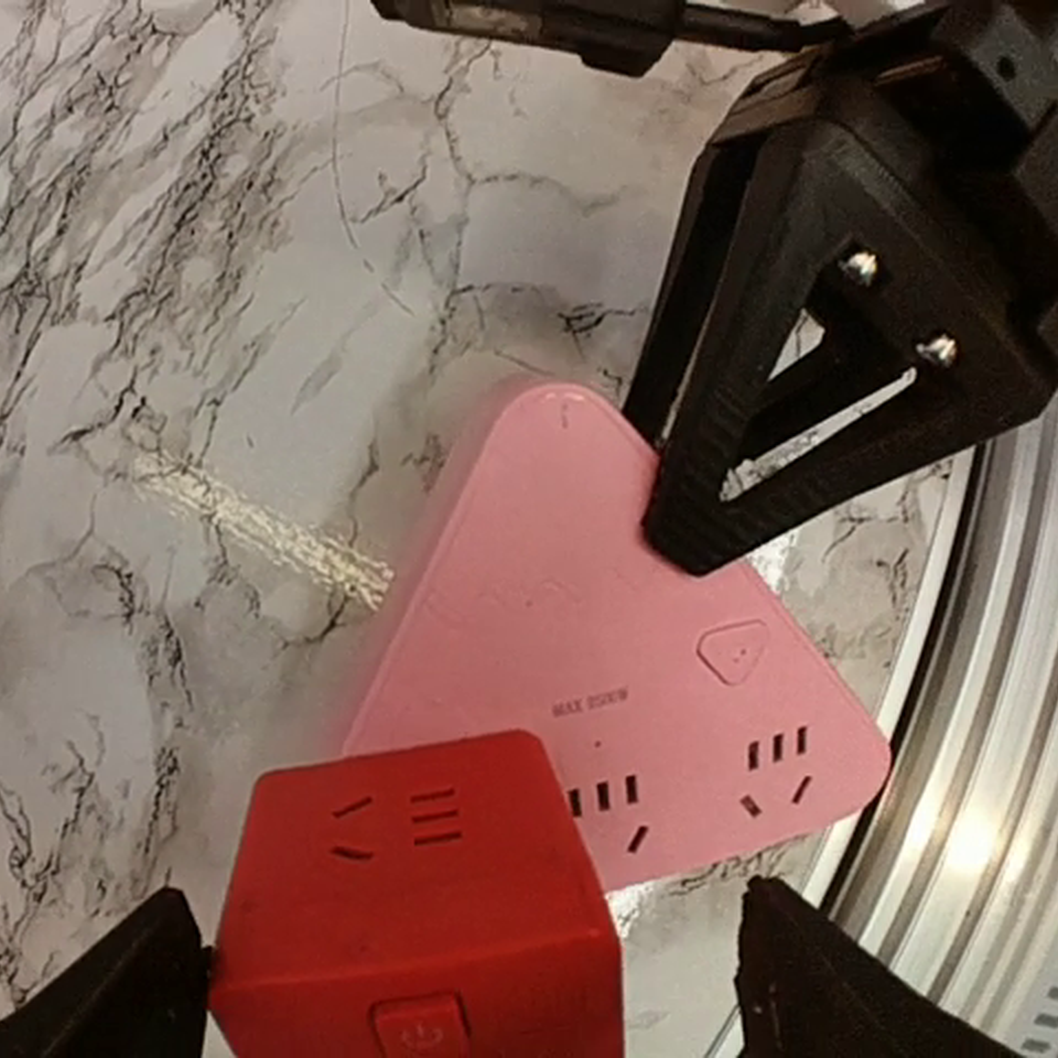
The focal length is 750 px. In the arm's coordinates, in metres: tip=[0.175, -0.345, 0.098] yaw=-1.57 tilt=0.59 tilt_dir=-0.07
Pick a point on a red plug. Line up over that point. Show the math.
Red plug: pixel (417, 913)
Going straight down, the gripper lands at: (470, 931)
Error right in the picture ≈ -0.007 m
Error up in the picture ≈ 0.001 m
Picture right, in the arm's axes = (cos(yaw), sin(yaw)) = (cos(-1.57), sin(-1.57)) = (0.001, -1.000)
Picture up, in the arm's axes = (-sin(yaw), cos(yaw)) = (1.000, 0.001)
Move = error right * picture right + error up * picture up = -0.007 * (0.001, -1.000) + 0.001 * (1.000, 0.001) = (0.001, 0.007) m
New position = tip + move = (0.175, -0.345) + (0.001, 0.007) = (0.176, -0.338) m
Distance to move = sqrt(0.001^2 + 0.007^2) = 0.007 m
Lined up to begin with (within 0.02 m)? 0.007 < 0.02, so yes
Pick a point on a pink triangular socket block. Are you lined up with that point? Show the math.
Pink triangular socket block: pixel (706, 739)
Going straight down, the gripper lands at: (470, 931)
Error right in the picture ≈ 0.053 m
Error up in the picture ≈ 0.019 m
Picture right, in the arm's axes = (cos(yaw), sin(yaw)) = (cos(-1.57), sin(-1.57)) = (0.001, -1.000)
Picture up, in the arm's axes = (-sin(yaw), cos(yaw)) = (1.000, 0.001)
Move = error right * picture right + error up * picture up = 0.053 * (0.001, -1.000) + 0.019 * (1.000, 0.001) = (0.019, -0.053) m
New position = tip + move = (0.175, -0.345) + (0.019, -0.053) = (0.194, -0.398) m
Distance to move = sqrt(0.019^2 + (-0.053)^2) = 0.056 m
Lined up (within 0.02 m)? 0.056 >= 0.02, so no
